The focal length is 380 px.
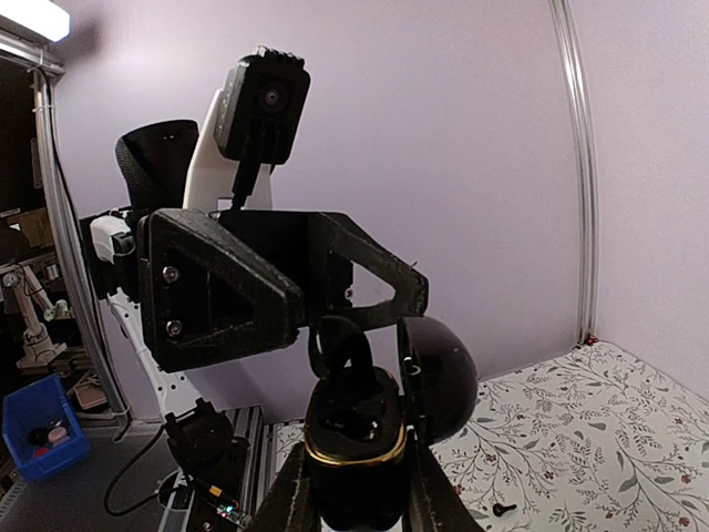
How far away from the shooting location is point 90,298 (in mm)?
588

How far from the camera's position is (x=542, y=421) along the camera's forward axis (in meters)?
0.515

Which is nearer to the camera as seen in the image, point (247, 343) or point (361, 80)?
point (247, 343)

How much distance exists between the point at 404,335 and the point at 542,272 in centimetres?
72.0

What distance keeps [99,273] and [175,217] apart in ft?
1.335

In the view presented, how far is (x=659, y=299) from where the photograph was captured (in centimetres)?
53.3

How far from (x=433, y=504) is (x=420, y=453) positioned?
0.019m

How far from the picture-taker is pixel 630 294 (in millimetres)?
612

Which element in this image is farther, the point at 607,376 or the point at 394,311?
the point at 607,376

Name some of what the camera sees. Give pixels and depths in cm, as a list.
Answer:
- dark earbud (339, 346): 9.6 cm
- black charging case (355, 449): 7.1 cm

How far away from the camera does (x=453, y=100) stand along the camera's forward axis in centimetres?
61.6

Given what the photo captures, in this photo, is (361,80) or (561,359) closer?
(361,80)

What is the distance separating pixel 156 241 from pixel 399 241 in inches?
21.76

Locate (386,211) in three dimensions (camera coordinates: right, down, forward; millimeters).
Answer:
(52, -91, 644)

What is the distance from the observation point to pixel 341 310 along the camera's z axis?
0.591 feet

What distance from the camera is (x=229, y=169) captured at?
0.581 ft

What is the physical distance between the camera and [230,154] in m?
0.159

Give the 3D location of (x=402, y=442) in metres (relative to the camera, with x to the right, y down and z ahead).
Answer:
(0.010, 0.038, 0.073)
